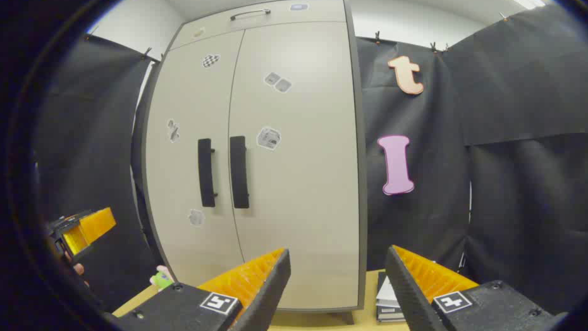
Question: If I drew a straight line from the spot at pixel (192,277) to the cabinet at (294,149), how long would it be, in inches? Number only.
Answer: 19.7

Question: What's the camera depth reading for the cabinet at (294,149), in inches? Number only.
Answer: 15.6

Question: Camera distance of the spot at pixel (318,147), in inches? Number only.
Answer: 15.3

